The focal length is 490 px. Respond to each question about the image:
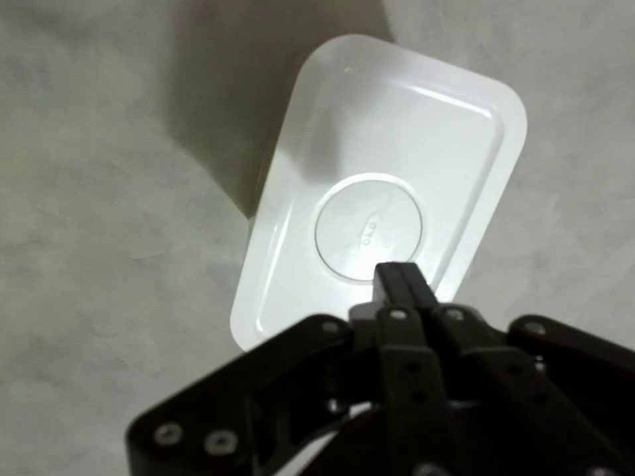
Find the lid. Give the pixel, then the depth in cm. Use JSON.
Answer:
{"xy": [419, 145], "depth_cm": 20.9}

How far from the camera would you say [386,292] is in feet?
0.47

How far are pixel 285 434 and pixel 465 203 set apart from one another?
14.8 centimetres

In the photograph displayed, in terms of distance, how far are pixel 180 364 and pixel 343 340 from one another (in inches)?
14.20

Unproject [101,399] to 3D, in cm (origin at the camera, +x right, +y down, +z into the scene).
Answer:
(-20.0, 15.0, 44.8)

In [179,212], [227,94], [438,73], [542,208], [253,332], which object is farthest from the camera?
[542,208]

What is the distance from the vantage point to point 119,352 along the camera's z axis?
1.411 ft

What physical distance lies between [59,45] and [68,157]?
7.7 cm

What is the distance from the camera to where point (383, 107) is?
0.20 meters

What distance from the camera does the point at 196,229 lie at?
0.39m

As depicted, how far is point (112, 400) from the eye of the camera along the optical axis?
449mm

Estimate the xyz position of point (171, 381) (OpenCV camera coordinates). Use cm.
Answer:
(-13.5, 13.3, 44.7)

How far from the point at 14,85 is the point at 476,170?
314 mm

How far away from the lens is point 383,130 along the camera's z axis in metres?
0.20

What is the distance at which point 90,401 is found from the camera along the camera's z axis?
1.469 ft

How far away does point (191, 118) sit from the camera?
0.36m

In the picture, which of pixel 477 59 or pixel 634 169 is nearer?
pixel 477 59

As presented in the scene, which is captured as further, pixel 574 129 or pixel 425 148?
pixel 574 129
